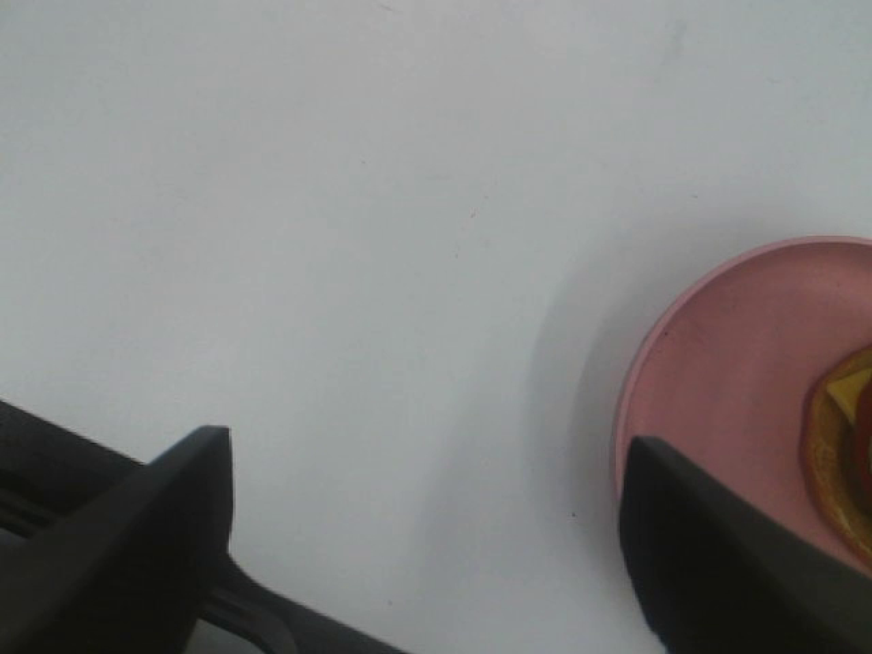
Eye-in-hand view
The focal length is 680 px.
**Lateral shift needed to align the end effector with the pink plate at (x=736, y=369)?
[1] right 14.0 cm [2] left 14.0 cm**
1

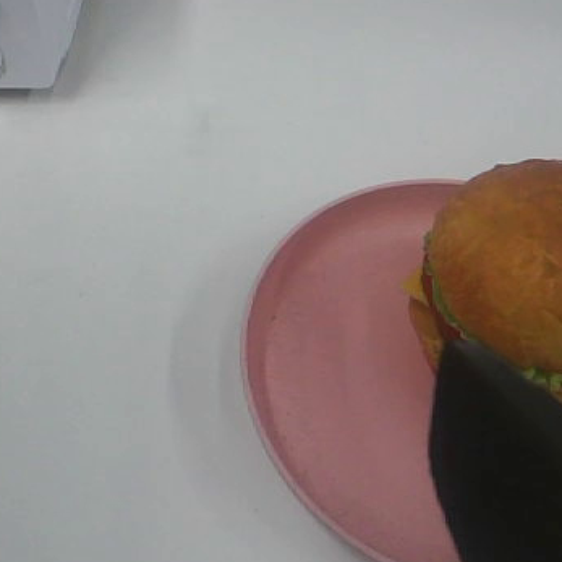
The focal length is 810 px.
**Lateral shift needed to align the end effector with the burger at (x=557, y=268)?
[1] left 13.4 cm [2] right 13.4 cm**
2

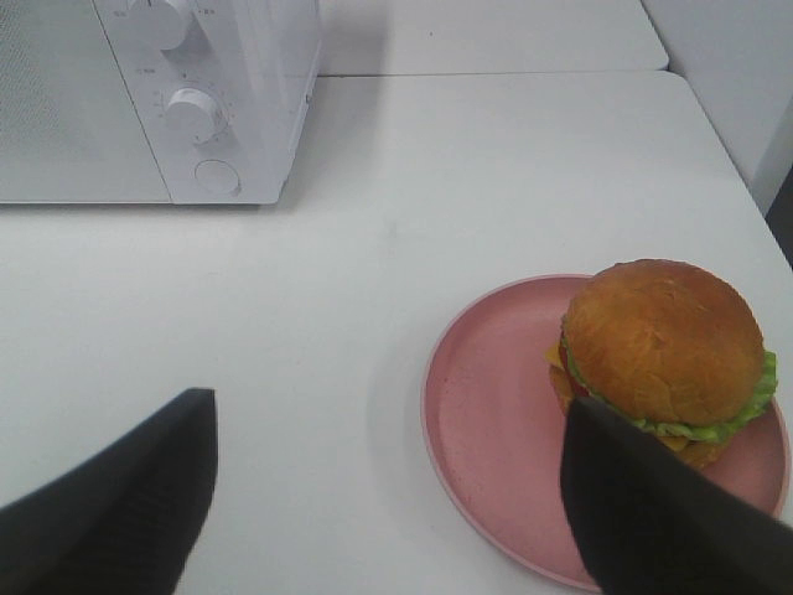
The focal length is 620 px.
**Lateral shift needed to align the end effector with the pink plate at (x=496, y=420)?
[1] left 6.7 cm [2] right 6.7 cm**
2

